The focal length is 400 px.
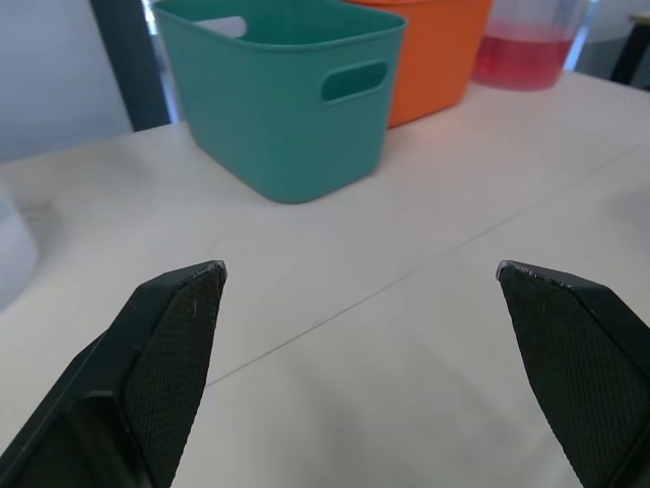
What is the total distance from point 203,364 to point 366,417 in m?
0.15

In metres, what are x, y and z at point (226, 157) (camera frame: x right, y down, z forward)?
(-0.102, -0.091, 0.412)

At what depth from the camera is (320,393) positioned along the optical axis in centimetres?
22.5

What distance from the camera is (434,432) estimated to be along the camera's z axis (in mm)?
206

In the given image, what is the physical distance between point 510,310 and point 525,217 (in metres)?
0.30

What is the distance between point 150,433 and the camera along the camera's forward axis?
0.06m

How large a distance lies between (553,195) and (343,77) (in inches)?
9.23

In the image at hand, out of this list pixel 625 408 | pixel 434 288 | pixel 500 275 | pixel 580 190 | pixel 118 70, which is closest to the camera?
pixel 625 408

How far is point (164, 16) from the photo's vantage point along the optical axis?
378mm

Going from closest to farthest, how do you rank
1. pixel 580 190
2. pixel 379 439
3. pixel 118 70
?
pixel 379 439 → pixel 580 190 → pixel 118 70

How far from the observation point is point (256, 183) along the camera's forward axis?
1.261 feet

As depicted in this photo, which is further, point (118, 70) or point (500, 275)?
point (118, 70)

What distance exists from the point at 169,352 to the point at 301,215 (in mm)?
299

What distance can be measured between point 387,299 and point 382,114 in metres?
0.19

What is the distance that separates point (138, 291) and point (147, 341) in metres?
0.01

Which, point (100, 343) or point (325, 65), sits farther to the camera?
point (325, 65)

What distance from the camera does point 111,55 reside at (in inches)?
20.82

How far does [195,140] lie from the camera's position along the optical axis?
461mm

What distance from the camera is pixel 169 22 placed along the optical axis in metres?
0.37

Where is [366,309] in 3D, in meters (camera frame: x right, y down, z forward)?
(0.028, 0.044, 0.276)

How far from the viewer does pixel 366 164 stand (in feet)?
1.33

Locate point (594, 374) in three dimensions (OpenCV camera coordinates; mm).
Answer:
(45, 22, 67)

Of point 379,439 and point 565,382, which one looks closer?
point 565,382
